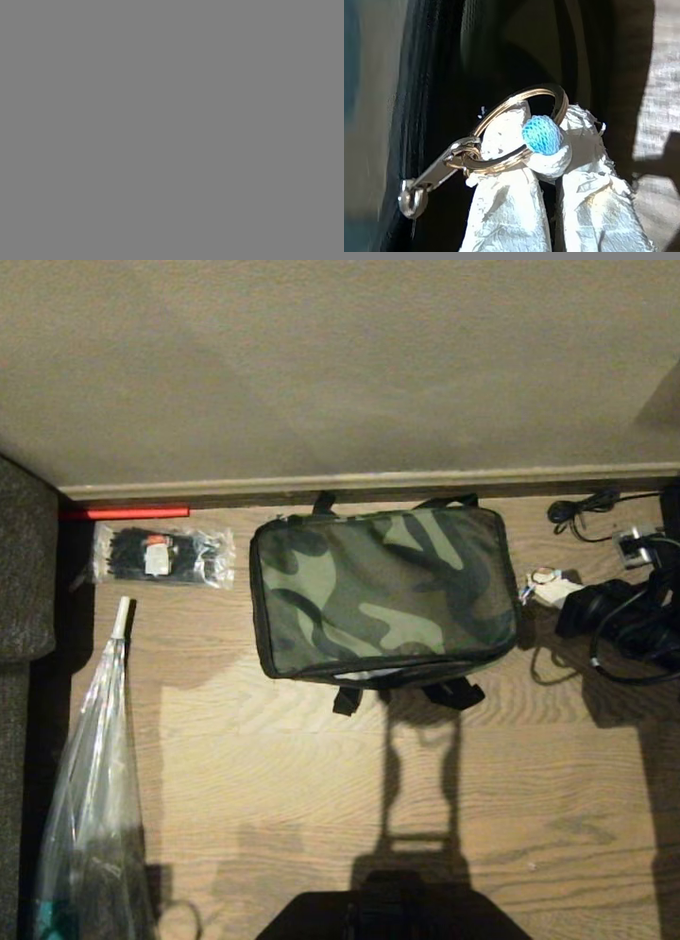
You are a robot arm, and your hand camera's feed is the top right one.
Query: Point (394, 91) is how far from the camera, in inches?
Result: approx. 5.6 in
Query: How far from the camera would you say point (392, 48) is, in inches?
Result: approx. 5.6 in
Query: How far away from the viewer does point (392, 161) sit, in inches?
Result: approx. 5.5 in
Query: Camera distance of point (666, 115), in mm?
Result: approx. 248 mm
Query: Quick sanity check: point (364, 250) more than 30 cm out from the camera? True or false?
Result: false
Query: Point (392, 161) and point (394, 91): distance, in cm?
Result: approx. 2.5 cm
